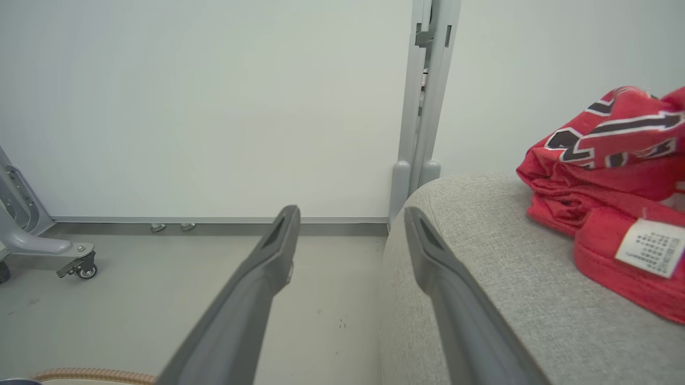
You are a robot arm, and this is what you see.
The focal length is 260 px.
How far away does the point at column 212, row 333 sit from the point where this was shot? Round it.
=> ~6 cm
Seen from the camera, which is farther off, the point at column 308, row 291 or the lettered red garment seen at column 604, row 161?
=> the point at column 308, row 291
Estimate depth: the seat seen at column 508, row 299. Round it.
=> ~17 cm
Compute the depth difference, the point at column 71, row 309 minus the point at column 556, row 310. Round it.
=> ~38 cm
